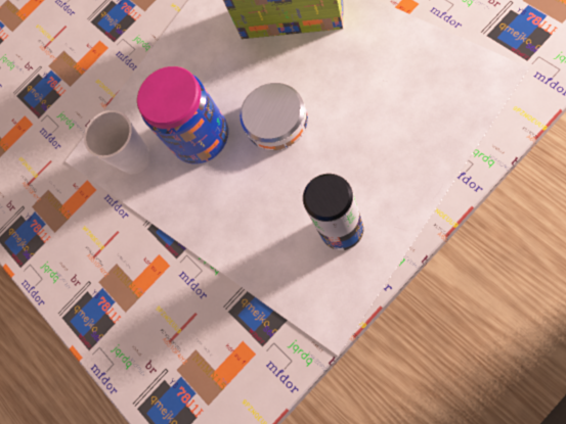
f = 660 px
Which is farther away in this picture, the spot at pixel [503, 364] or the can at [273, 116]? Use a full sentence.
Of the spot at pixel [503, 364] and the can at [273, 116], the one farther from the camera is the spot at pixel [503, 364].
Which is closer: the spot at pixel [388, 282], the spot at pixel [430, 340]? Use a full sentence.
Between the spot at pixel [388, 282] and the spot at pixel [430, 340], the one more in the foreground is the spot at pixel [388, 282].
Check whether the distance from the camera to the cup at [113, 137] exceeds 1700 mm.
no
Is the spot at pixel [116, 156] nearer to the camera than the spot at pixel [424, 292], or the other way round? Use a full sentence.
Checking the spot at pixel [424, 292] against the spot at pixel [116, 156], the one with less depth is the spot at pixel [116, 156].
